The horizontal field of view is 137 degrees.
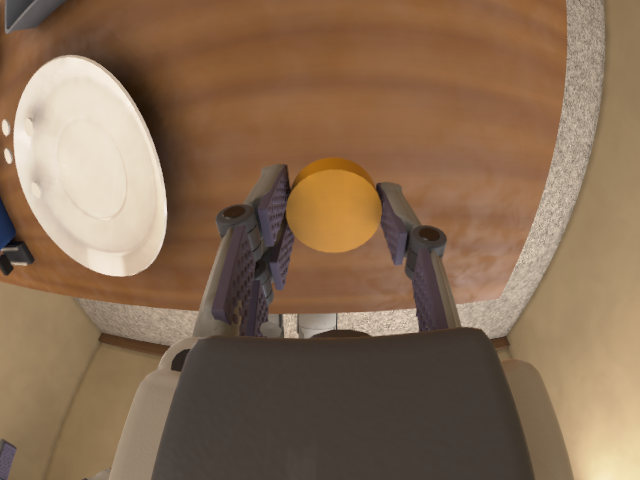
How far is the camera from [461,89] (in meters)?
0.17

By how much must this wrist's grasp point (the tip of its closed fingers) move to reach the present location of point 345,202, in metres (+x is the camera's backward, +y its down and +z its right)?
(0.004, -0.006, 0.005)

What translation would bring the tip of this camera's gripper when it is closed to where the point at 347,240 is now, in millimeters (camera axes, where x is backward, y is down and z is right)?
(-9, 13, 7)

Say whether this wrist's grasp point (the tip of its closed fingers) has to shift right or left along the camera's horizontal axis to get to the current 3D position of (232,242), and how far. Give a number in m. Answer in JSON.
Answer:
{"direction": "left", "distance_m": 0.034}

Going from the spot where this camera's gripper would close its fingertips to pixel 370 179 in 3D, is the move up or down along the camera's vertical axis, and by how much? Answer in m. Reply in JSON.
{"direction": "up", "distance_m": 0.018}

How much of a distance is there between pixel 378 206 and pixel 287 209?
45mm

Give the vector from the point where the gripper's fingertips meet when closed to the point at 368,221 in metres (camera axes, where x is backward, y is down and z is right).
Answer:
(-0.002, 0.003, 0.017)

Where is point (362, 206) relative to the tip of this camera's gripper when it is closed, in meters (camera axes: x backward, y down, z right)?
(0.003, -0.004, 0.014)

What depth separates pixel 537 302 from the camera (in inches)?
54.89

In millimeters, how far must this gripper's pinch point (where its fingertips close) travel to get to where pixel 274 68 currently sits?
132

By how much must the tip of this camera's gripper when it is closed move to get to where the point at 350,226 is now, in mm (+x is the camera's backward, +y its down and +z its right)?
(-4, 6, 8)

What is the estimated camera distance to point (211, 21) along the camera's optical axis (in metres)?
0.15

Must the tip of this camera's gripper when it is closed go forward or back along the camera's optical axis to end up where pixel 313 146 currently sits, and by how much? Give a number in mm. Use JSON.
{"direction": "forward", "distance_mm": 78}

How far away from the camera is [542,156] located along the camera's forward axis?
19.7 centimetres

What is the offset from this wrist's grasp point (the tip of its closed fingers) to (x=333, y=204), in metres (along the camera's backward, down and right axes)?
(0.003, -0.005, -0.001)

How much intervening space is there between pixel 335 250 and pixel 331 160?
0.05 meters

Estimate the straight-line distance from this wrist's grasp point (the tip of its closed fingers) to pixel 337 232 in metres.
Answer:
0.01

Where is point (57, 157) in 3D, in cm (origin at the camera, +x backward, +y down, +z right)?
(-19.6, -9.8, -31.2)

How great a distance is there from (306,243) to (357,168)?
4.8 cm

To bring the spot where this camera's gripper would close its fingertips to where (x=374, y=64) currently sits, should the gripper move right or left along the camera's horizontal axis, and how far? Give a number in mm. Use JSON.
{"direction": "right", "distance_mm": 34}
